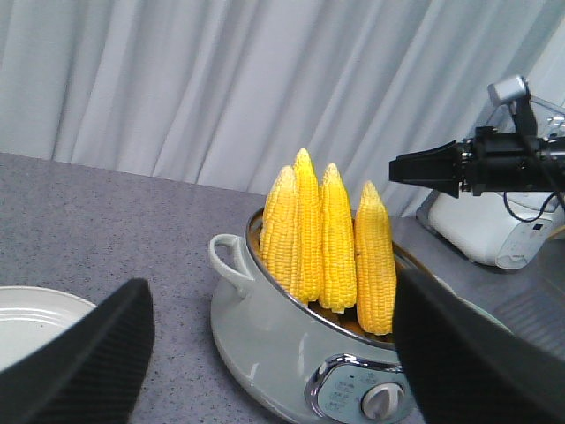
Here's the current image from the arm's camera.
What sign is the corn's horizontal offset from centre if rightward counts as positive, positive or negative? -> Positive
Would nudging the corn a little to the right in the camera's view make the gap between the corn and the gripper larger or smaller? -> Larger
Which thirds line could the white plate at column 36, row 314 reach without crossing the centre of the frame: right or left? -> Left
